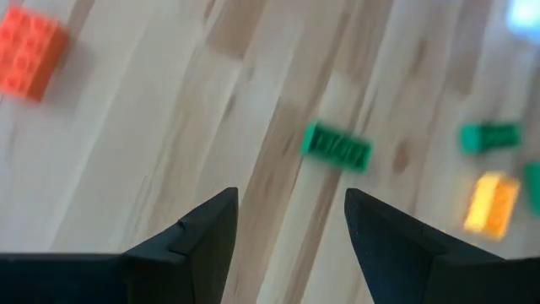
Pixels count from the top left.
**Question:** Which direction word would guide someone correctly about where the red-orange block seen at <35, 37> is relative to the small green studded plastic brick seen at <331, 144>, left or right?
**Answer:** left

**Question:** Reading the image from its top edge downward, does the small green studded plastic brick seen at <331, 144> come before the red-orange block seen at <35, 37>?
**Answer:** no

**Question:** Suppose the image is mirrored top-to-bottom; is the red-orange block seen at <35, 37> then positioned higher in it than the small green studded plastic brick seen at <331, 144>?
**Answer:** no

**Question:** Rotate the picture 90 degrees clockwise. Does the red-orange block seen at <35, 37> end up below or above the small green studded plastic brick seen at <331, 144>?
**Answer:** above

